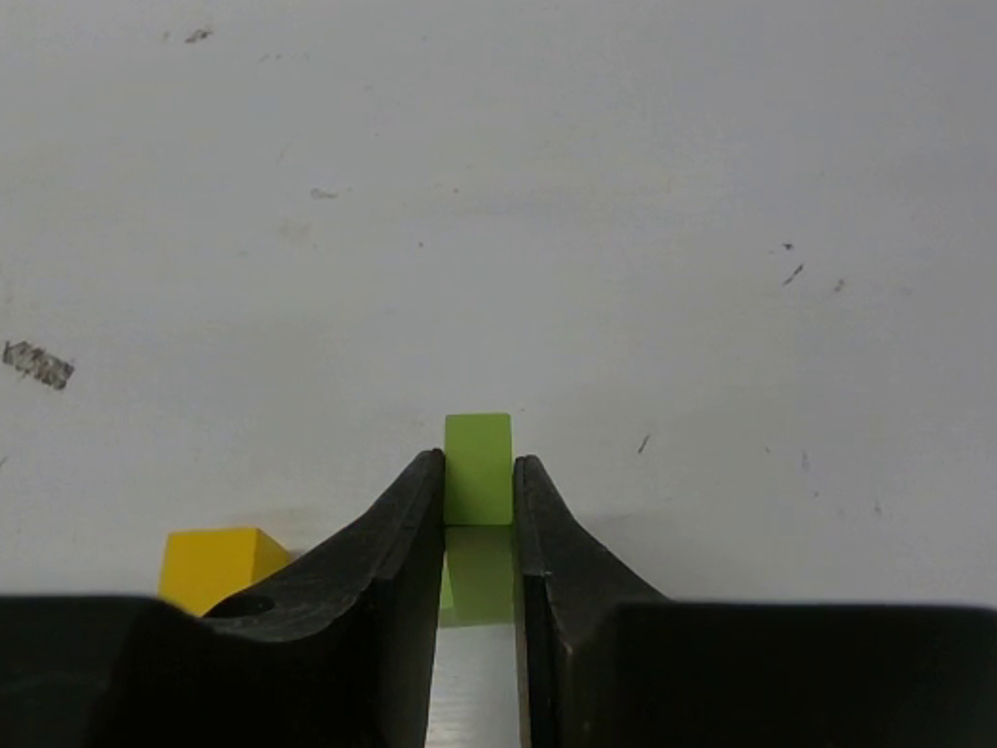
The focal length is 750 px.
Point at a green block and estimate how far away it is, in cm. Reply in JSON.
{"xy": [480, 436], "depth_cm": 14.1}
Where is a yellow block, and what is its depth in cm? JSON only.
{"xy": [211, 565], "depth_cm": 19.0}
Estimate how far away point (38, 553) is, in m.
0.220
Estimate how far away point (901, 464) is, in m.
0.213
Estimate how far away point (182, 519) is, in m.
0.222
